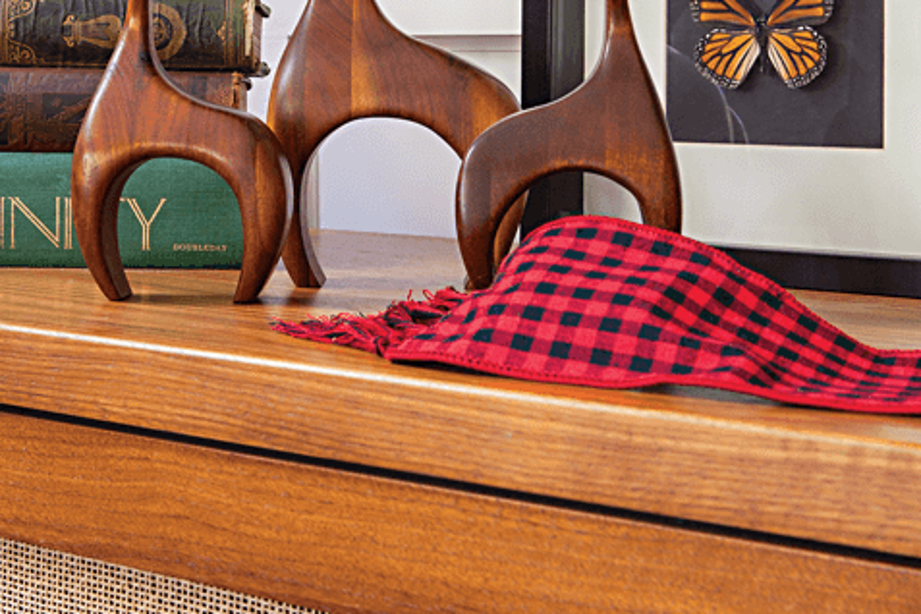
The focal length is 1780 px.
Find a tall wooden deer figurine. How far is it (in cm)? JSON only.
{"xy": [350, 16], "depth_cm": 101.5}
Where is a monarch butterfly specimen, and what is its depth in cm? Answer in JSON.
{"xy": [763, 29], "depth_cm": 108.3}
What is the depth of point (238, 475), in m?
0.842
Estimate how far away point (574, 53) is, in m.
1.118
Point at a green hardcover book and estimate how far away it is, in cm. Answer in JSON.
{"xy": [74, 29], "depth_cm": 109.2}
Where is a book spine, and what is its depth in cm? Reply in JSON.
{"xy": [6, 105], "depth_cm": 107.8}
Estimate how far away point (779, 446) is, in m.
0.750
